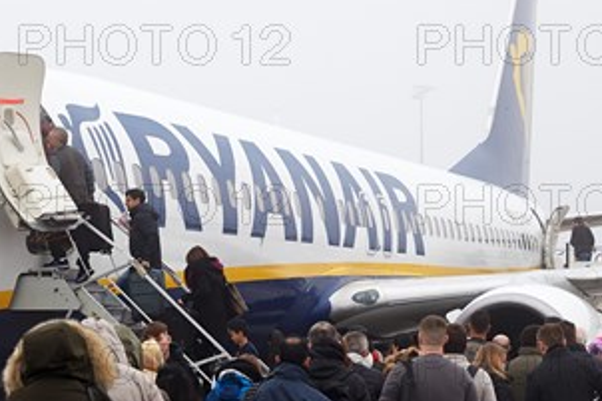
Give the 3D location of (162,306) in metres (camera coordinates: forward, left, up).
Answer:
(13.03, 1.15, -0.88)

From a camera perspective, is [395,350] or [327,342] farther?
[395,350]

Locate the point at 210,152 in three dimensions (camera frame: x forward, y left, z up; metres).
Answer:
(15.54, 0.89, 0.47)

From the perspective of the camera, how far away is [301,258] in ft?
55.5

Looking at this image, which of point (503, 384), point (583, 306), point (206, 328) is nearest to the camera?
point (503, 384)

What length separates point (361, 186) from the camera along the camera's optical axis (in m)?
19.9

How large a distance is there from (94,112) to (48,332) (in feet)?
27.0

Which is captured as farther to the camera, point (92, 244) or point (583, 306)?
point (583, 306)

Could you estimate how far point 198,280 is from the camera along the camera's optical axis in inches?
514

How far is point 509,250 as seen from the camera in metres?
27.5

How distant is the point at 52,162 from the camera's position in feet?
39.8

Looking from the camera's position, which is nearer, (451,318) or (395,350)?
(395,350)

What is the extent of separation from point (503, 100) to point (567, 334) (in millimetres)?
21448

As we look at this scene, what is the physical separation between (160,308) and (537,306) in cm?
505

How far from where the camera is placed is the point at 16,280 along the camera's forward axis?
11.9 metres

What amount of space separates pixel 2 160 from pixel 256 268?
458cm

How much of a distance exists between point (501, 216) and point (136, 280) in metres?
15.6

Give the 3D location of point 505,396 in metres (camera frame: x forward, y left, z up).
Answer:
(10.67, -1.38, -1.32)

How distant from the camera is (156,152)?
14366mm

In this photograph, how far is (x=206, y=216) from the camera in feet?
49.0

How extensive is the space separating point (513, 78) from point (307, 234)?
53.1 ft

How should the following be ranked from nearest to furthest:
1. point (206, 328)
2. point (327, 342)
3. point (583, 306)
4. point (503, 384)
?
point (327, 342) → point (503, 384) → point (206, 328) → point (583, 306)

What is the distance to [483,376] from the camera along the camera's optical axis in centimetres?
973
